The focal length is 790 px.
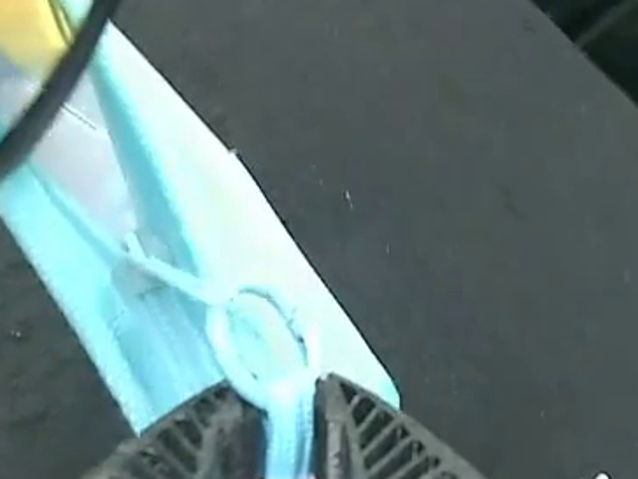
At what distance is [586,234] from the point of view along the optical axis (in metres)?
0.39

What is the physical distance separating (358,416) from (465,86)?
315 millimetres

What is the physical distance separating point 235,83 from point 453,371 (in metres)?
0.16

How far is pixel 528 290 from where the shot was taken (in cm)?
36.7

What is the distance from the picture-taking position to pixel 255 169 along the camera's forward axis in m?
0.35

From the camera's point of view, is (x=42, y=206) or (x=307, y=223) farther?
(x=307, y=223)

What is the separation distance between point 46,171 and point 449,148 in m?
0.26

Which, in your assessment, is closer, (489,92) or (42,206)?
(42,206)

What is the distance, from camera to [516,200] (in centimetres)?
38.7

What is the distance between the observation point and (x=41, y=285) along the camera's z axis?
11.66 inches

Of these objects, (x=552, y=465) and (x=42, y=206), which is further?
(x=552, y=465)

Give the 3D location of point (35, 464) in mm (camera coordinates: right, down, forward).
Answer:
(-96, 76, 271)

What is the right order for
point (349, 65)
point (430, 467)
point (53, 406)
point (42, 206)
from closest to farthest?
1. point (430, 467)
2. point (42, 206)
3. point (53, 406)
4. point (349, 65)

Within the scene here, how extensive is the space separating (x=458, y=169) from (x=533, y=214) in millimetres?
44

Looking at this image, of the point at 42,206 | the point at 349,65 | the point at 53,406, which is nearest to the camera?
the point at 42,206

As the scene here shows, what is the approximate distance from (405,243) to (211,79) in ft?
0.38

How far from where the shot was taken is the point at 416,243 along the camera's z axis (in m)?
0.36

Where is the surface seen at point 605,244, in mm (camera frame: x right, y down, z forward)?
(143, 3, 393)

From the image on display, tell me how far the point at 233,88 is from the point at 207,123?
2.4 cm

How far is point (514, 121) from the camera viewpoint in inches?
16.11

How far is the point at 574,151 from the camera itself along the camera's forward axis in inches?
16.27

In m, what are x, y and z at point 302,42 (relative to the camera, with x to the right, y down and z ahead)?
(-0.008, -0.095, 0.387)

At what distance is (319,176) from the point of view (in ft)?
1.17
